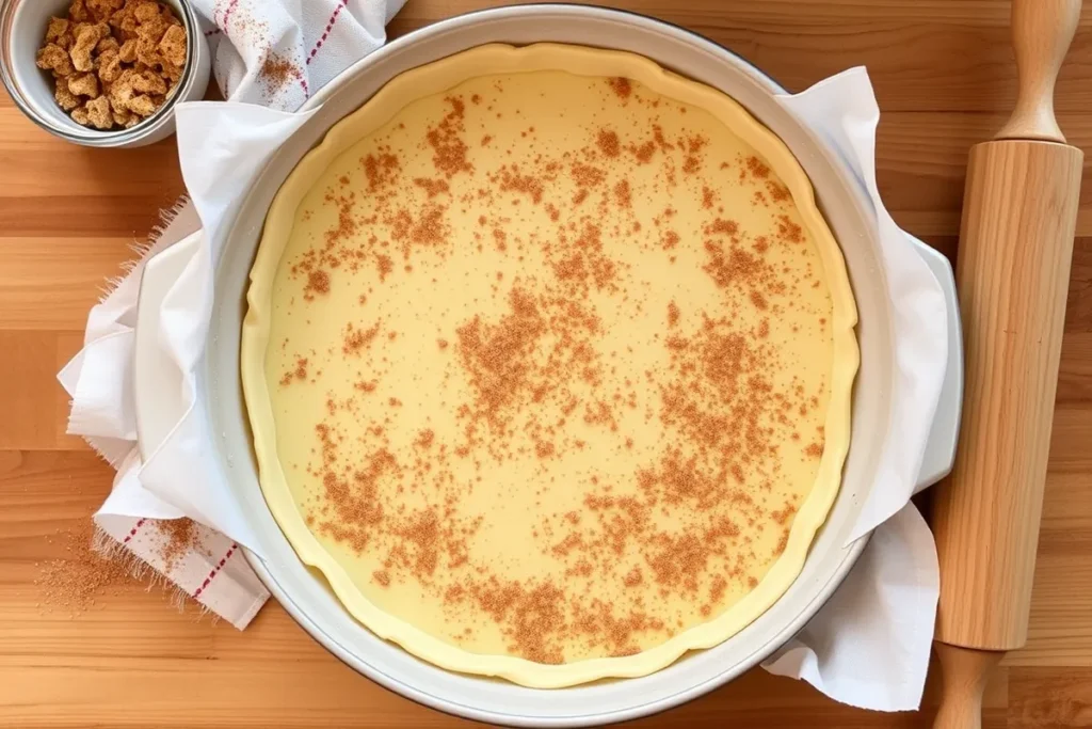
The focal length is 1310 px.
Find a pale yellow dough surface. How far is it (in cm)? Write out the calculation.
Pixel: (551, 364)
Opposite edges: (486, 49), (612, 675)
Size in the image = √((612 − 486)² + (675 − 49)²) = 639 px
Real size ≈ 25.5 cm
Depth = focal length × real size / size in the image = 1310 × 25.5 / 639 = 52.3 cm
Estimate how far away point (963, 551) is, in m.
0.49
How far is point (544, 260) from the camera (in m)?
0.53
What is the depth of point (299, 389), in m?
0.53
